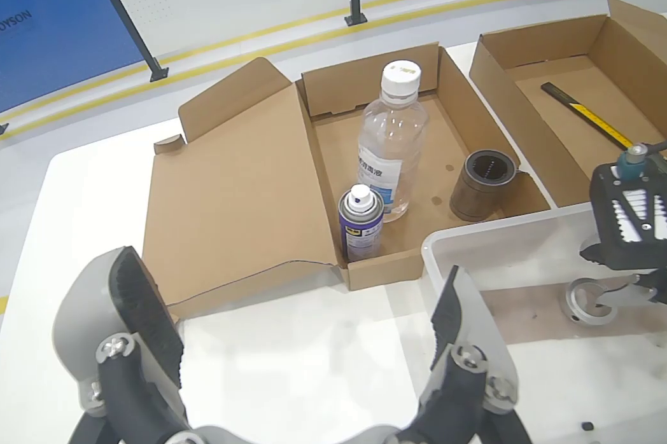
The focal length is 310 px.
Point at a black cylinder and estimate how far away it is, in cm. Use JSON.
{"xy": [481, 185], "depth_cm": 31.1}
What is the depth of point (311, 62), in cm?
199.4
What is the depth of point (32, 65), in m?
2.111
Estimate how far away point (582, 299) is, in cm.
30.0
